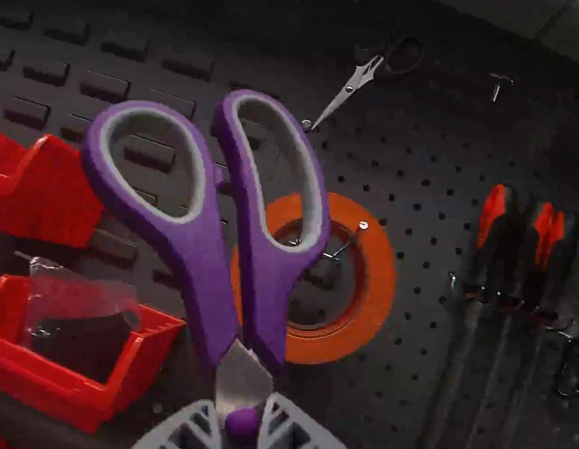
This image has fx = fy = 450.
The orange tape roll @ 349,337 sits 29 cm from the camera.
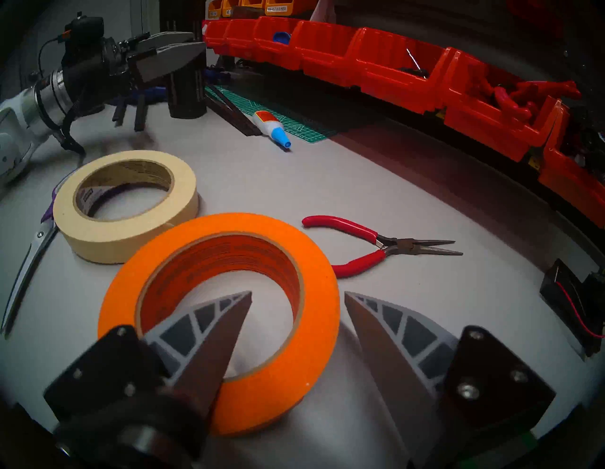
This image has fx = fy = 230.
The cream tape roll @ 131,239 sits 14 cm from the camera.
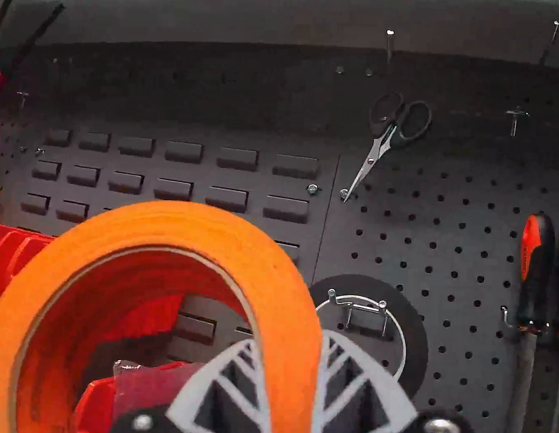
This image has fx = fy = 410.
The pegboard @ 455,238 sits 40 cm from the camera.
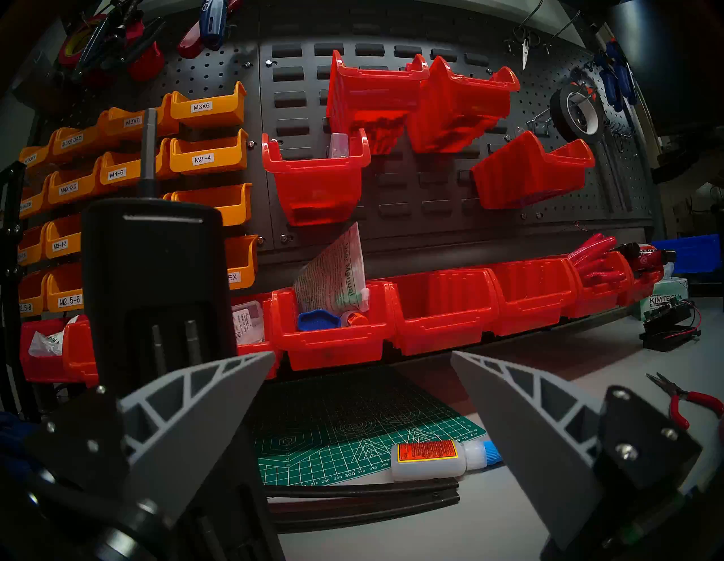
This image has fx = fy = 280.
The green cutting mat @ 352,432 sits 28 cm from the camera.
